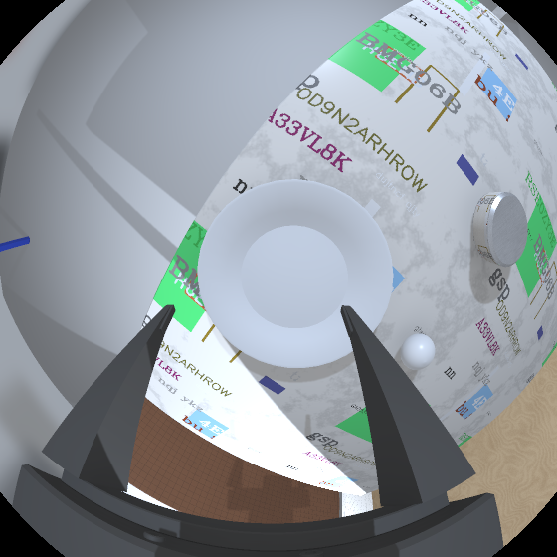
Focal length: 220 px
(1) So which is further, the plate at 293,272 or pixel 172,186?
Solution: Pixel 172,186.
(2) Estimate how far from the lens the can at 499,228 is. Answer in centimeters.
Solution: Roughly 14.0 centimeters.
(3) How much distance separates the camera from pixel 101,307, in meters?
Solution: Roughly 1.144 meters.
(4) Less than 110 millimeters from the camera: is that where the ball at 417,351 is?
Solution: No.
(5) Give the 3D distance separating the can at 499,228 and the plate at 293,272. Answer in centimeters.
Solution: Roughly 23.5 centimeters.
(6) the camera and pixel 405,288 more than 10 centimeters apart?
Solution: Yes.
